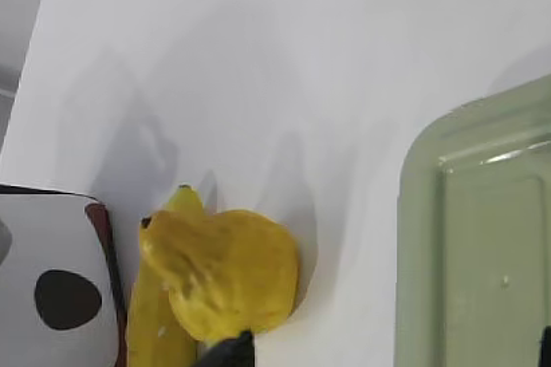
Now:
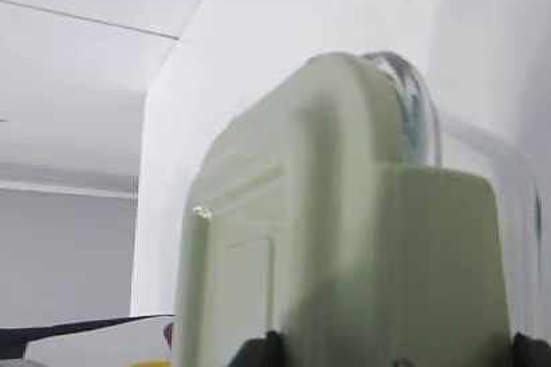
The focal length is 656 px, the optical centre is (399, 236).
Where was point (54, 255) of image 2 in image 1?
out of view
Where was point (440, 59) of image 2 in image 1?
[504, 13]
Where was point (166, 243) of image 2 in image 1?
[70, 129]
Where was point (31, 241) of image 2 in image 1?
out of view
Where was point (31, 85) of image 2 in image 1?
out of view
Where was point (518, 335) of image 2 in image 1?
on the gripper
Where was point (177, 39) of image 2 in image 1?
out of view
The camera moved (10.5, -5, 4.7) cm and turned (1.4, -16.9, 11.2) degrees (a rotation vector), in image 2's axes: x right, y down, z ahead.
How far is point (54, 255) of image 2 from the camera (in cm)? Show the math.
In image 1: out of view, so can't triangulate
Depth by eye ≈ 125.5 cm
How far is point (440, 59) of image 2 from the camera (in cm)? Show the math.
In image 1: (504, 13)
Lens distortion: small
Corrected for the turn = (504, 13) rotated by (-1.4, 16.9, -11.2) degrees = (666, -25)
Parallax in x = 666 - 440 = 226 px
Pixels from centre = 666 - 399 = 267 px
Depth = (focal length * move right - pixels from centre * move ahead) / parallax = (656 * 10.5 - 267 * 4.7) / 226 = (6888 - 1254.9) / 226 = 5633.1 / 226 = 24.9 cm
